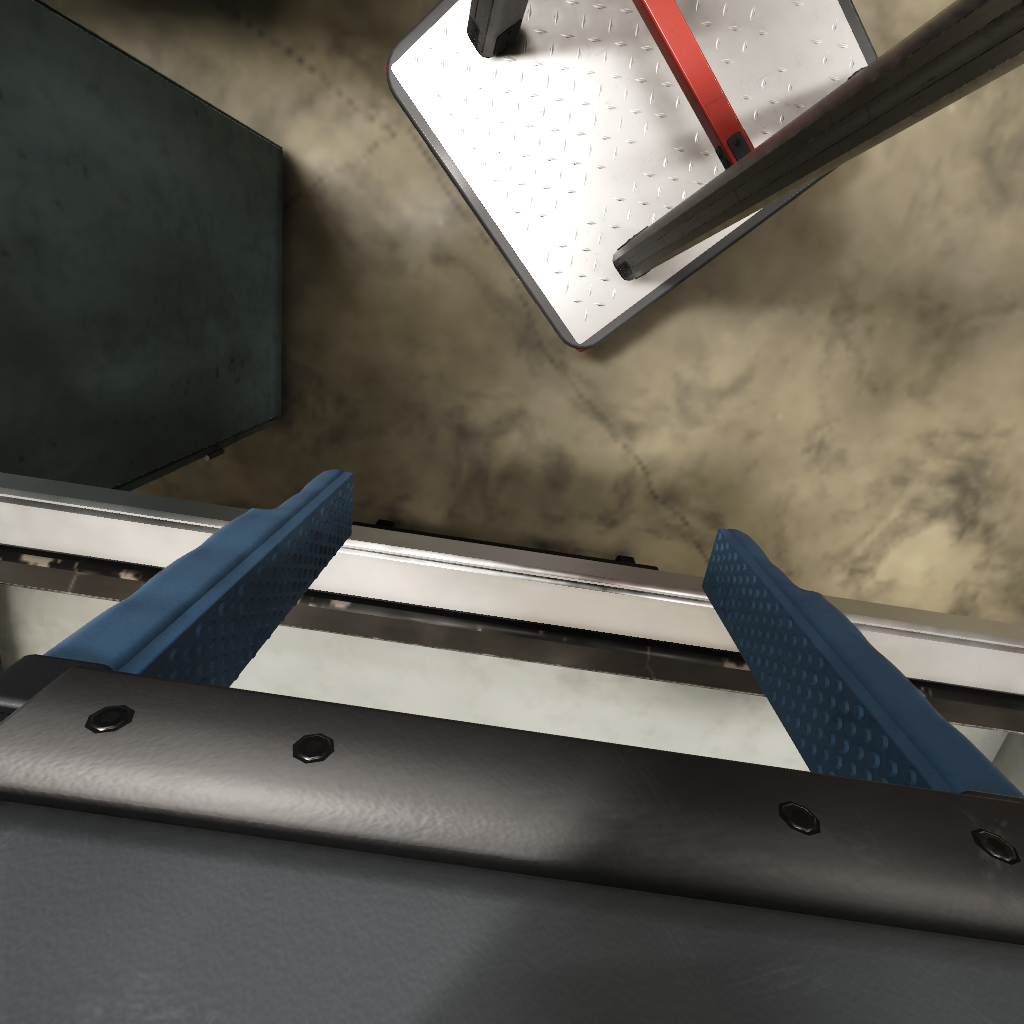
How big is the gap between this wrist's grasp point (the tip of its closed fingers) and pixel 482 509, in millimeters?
1099

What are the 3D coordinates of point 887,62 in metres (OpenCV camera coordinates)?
(0.260, -0.311, 0.401)

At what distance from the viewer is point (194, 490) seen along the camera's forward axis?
4.321 ft

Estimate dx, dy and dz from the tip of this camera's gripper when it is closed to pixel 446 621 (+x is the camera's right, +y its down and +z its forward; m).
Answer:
(-0.036, 0.042, 0.049)

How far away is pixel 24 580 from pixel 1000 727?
0.442m

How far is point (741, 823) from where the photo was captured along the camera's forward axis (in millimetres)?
67

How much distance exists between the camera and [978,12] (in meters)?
0.336

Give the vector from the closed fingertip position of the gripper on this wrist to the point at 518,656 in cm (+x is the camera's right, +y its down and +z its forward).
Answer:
(-0.4, 5.8, 5.2)

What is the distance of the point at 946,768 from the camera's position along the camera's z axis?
0.321 feet

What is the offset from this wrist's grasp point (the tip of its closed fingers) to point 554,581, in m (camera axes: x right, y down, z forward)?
(0.011, 0.024, 0.046)

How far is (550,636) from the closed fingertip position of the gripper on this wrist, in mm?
70

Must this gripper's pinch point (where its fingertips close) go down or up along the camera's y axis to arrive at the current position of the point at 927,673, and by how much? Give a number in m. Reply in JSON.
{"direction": "down", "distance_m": 0.066}

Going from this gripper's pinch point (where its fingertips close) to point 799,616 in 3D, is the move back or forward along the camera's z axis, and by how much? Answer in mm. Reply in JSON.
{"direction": "back", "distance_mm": 61}

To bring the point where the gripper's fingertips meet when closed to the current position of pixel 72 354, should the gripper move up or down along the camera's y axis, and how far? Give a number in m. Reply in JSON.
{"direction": "up", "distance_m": 0.184}

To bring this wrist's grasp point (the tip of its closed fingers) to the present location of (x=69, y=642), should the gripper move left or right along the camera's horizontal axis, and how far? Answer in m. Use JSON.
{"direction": "left", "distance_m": 0.081}

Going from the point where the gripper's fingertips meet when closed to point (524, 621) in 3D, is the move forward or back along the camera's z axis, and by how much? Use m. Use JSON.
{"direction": "forward", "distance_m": 0.053}

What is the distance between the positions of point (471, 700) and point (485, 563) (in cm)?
13.0

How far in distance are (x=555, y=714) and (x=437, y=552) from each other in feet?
0.496

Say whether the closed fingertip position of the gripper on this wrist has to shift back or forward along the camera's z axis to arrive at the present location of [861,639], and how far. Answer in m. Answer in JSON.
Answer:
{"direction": "back", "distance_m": 0.069}

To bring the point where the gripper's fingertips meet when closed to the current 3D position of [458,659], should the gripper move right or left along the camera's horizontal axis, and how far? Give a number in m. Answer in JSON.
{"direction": "left", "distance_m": 0.038}
